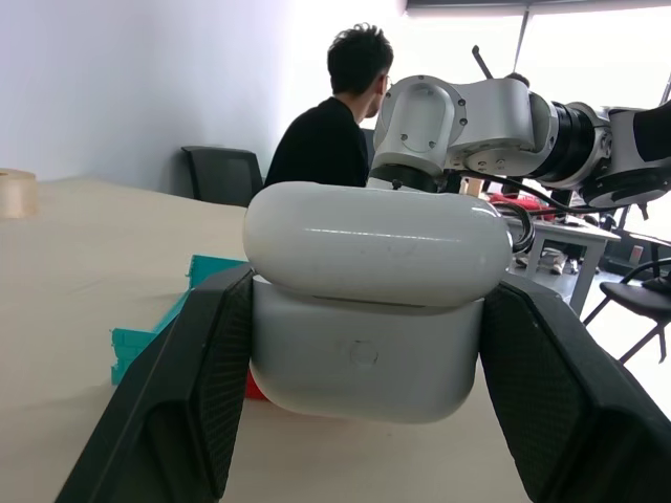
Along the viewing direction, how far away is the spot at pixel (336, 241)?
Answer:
Around 3.0 inches.
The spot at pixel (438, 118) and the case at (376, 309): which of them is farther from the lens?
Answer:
The spot at pixel (438, 118).
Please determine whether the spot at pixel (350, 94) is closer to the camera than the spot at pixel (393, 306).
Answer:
No.
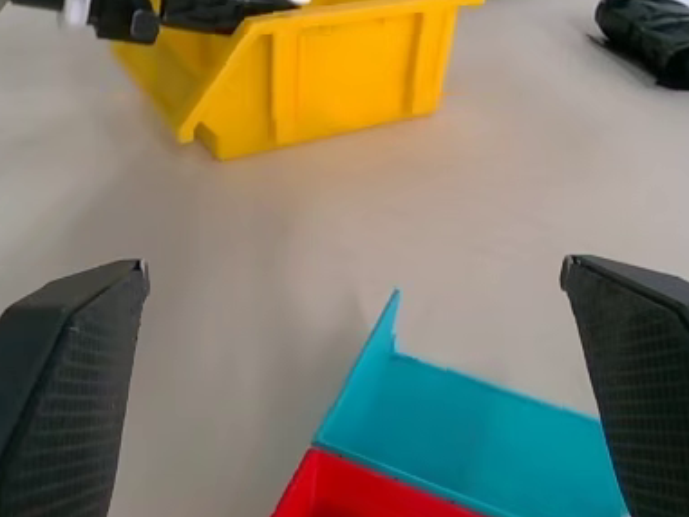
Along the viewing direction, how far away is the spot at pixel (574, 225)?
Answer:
Around 14.1 inches.
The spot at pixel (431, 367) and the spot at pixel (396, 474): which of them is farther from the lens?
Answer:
The spot at pixel (431, 367).
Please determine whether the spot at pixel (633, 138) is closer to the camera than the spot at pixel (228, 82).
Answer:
No.
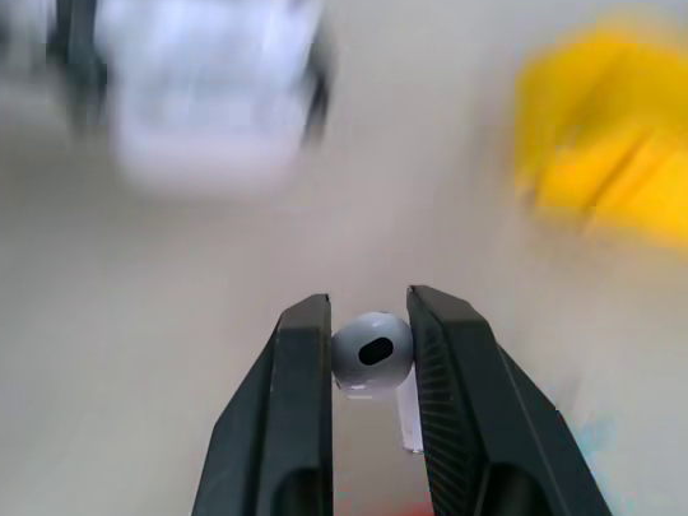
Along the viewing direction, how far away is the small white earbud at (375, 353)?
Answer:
Around 3.6 inches.
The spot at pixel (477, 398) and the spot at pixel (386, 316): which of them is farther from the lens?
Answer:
The spot at pixel (386, 316).
